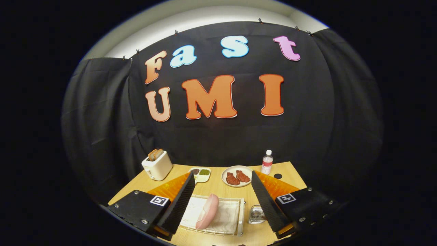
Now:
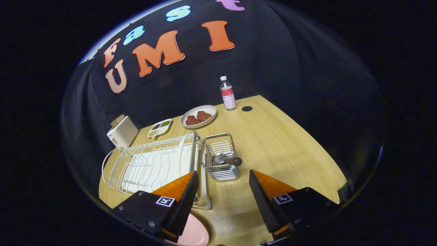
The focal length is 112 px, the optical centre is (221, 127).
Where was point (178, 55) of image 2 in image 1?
[230, 111]
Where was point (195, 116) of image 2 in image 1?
[234, 174]
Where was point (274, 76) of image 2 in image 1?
[304, 144]
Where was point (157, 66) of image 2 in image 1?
[207, 115]
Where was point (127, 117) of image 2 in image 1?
[165, 153]
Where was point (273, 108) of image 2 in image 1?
[296, 177]
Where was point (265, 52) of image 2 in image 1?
[305, 122]
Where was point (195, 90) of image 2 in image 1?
[237, 147]
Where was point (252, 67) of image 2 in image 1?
[290, 135]
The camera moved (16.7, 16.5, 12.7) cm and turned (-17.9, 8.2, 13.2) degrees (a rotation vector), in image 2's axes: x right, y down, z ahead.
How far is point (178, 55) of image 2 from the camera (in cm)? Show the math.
In image 1: (230, 111)
Lens distortion: too large to triangulate
Depth ≈ 47.6 cm
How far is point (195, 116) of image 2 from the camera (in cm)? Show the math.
In image 1: (234, 174)
Lens distortion: too large to triangulate
Depth ≈ 58.7 cm
